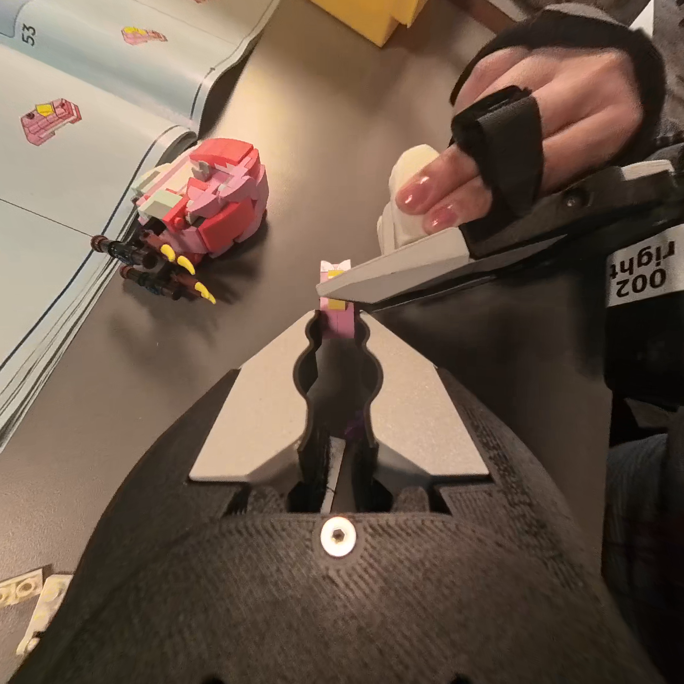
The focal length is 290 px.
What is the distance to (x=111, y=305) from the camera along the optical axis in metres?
0.14

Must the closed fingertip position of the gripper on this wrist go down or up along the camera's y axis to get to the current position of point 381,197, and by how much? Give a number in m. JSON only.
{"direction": "up", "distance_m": 0.092}

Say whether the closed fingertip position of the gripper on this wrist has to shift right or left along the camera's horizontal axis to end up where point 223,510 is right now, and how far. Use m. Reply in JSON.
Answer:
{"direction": "left", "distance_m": 0.024}

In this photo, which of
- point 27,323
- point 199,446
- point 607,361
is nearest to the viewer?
point 199,446

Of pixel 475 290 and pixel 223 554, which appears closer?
pixel 223 554

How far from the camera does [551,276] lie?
239 mm

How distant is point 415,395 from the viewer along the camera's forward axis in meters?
0.09

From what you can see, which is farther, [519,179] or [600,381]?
[600,381]

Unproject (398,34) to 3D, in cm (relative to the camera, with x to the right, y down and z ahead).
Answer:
(5.5, -29.9, 28.0)

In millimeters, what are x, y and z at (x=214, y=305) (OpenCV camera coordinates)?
(-70, -20, 159)

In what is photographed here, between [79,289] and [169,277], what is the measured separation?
42 millimetres

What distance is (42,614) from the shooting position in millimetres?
105

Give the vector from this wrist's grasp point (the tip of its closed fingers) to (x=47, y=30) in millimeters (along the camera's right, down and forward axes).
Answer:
(-169, -164, 13)

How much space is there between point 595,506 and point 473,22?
49.0 centimetres

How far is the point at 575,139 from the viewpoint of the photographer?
11.3 cm

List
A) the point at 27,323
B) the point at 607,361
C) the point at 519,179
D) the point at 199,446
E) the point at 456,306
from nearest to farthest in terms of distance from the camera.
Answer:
the point at 199,446
the point at 519,179
the point at 27,323
the point at 607,361
the point at 456,306

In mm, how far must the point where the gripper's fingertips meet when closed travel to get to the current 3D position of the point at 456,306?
96

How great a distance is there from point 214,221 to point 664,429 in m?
0.52

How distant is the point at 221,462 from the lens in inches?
2.61

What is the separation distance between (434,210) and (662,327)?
0.388 ft

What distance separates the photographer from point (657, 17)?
2432mm

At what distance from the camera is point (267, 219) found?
184mm

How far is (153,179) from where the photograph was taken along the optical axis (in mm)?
151

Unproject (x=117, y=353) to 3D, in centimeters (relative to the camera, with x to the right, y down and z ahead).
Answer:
(-10.9, 0.6, 14.0)

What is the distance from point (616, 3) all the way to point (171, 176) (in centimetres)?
51.4

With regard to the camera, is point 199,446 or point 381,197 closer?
point 199,446

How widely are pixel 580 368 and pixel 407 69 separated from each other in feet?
0.99
